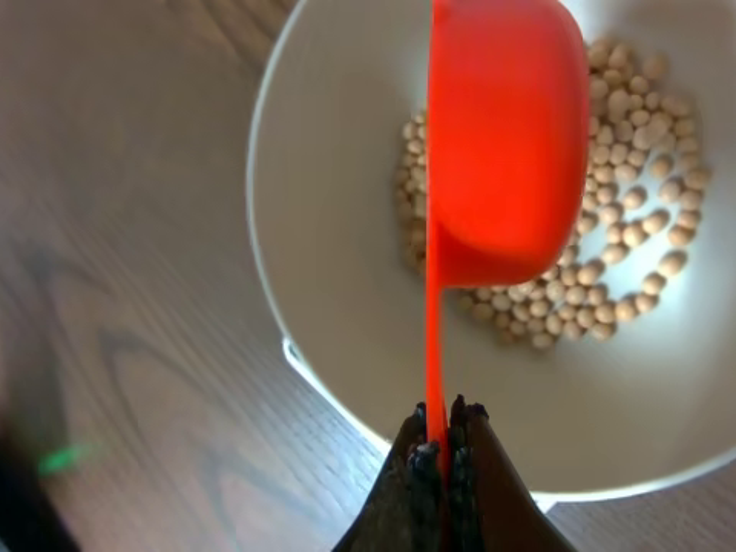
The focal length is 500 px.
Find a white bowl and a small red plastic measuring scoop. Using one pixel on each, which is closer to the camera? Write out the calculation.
White bowl: pixel (627, 413), depth ≈ 14.5 cm
Small red plastic measuring scoop: pixel (508, 66), depth ≈ 8.9 cm
Depths: 8.9 < 14.5
Answer: small red plastic measuring scoop
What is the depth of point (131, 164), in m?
0.322
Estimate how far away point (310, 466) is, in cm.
28.4
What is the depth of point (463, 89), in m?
0.088
